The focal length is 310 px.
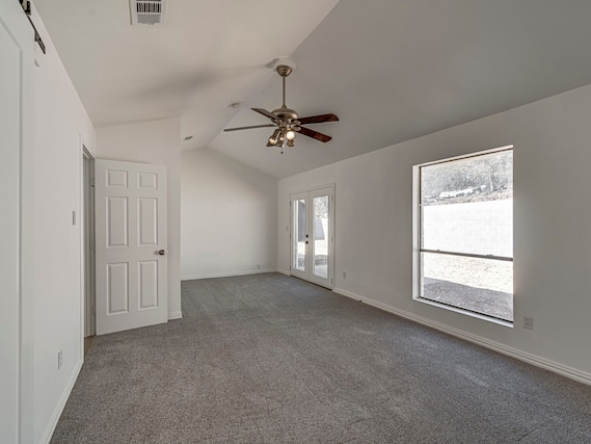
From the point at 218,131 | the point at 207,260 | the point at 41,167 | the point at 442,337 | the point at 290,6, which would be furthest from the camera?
the point at 207,260

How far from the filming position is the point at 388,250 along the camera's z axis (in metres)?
4.56

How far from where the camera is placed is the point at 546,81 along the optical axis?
102 inches

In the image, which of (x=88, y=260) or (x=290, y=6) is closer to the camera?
(x=290, y=6)

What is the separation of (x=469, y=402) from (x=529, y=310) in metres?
1.24

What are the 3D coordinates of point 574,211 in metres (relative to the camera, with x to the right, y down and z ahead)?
(2.38, -0.09, 2.63)

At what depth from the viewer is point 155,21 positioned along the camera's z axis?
197 cm

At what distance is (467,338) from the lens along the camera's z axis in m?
3.46

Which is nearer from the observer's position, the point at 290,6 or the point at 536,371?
the point at 290,6

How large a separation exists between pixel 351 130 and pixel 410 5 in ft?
7.12

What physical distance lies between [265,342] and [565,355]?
2.79m

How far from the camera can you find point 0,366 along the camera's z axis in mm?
1027

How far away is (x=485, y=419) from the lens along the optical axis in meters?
2.10

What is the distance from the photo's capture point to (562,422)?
2063 mm

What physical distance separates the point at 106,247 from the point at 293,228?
164 inches

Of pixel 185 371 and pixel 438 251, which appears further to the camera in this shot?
pixel 438 251

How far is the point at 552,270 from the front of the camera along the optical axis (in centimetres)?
278

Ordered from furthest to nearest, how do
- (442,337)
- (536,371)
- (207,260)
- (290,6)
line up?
(207,260) > (442,337) > (536,371) > (290,6)

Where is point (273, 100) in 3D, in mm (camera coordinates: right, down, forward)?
(-299, -1673, 4301)

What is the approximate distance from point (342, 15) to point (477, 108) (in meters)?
1.70

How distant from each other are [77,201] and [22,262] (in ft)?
6.04

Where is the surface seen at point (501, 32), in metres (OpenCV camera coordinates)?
(1.53, -1.40, 2.30)

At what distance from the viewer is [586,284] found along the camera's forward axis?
2.57 metres
